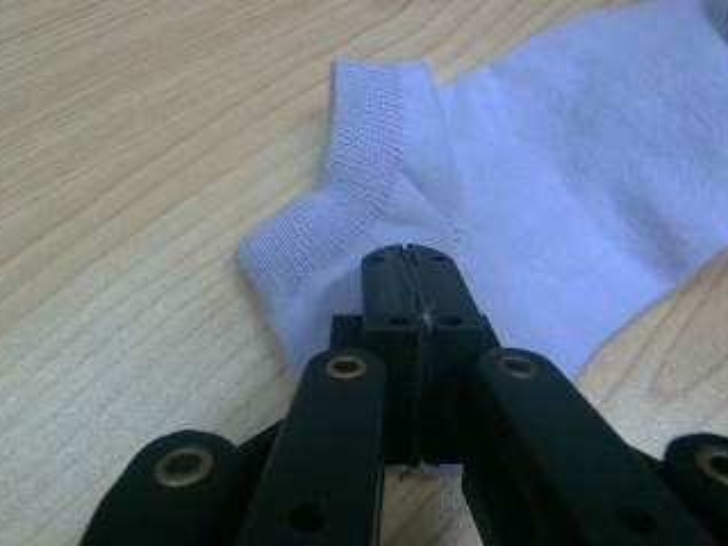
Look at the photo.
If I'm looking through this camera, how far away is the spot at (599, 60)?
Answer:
13.7 centimeters
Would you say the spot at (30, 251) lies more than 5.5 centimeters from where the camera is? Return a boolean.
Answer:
true
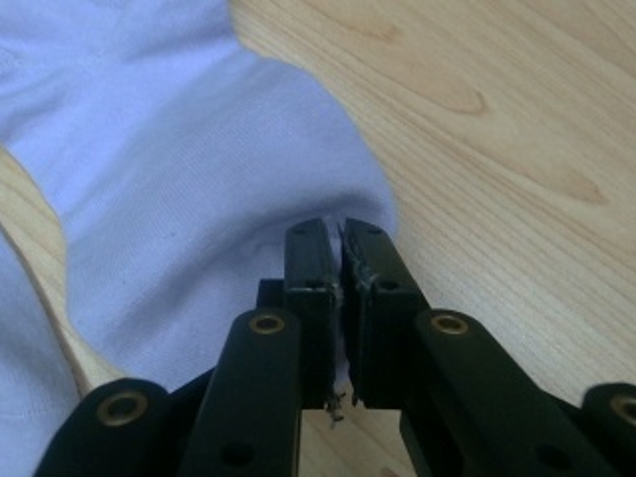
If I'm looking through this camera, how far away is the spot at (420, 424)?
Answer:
7.2 centimeters
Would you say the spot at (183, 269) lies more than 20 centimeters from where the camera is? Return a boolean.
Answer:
false
